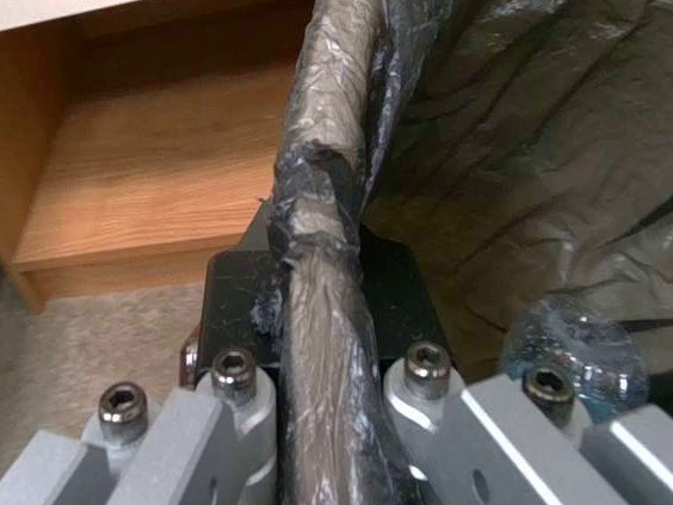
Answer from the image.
> Is pixel (332,119) farther from the camera than pixel (136,487), or is it the other way around?
pixel (332,119)
> Is pixel (240,457) farther from the camera than pixel (168,331), or is it the other way around?
pixel (168,331)
> Is pixel (209,493) farther from the camera than pixel (265,271), or is it the other way around?
pixel (265,271)
> How far is pixel (110,247) from where the picture was taken? (Unit: millimeters) Leave out the unit.
571
